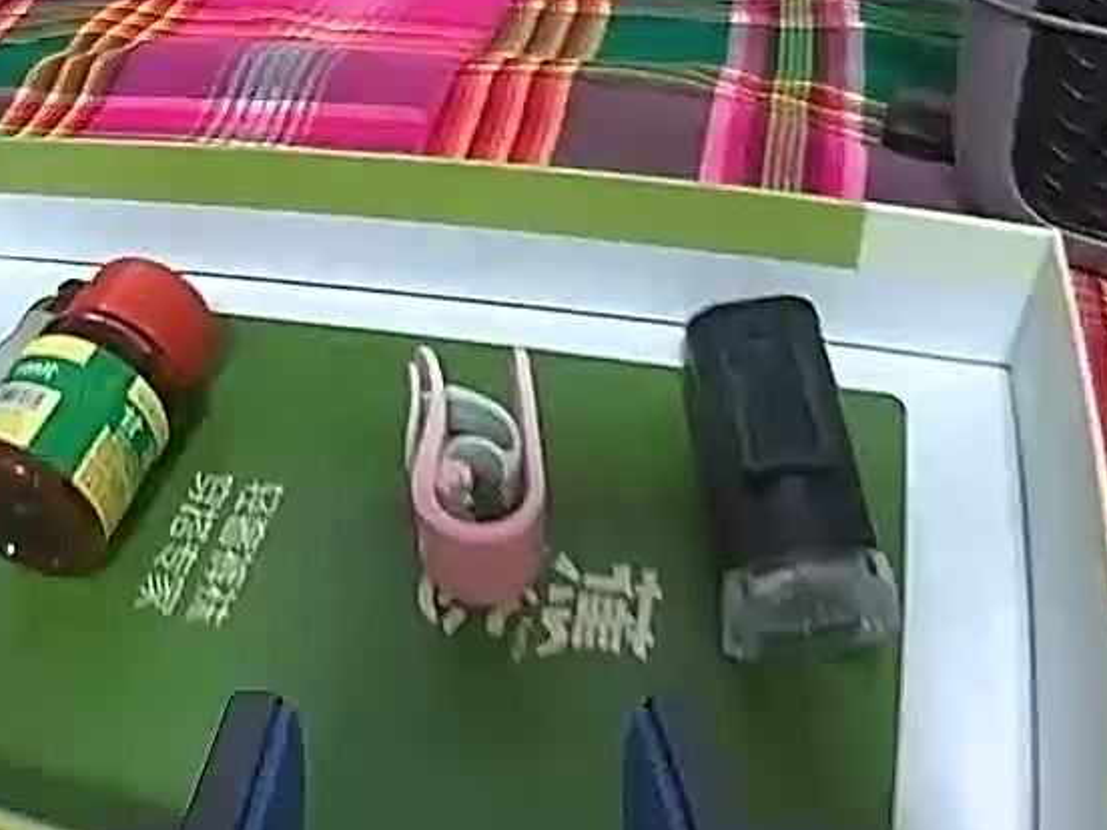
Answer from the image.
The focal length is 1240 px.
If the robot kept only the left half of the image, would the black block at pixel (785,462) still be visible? No
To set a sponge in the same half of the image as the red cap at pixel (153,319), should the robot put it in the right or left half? Left
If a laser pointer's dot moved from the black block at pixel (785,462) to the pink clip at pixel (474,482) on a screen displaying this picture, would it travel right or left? Left
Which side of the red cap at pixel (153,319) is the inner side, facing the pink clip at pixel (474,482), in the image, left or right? Right
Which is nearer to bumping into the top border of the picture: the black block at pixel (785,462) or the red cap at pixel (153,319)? The red cap
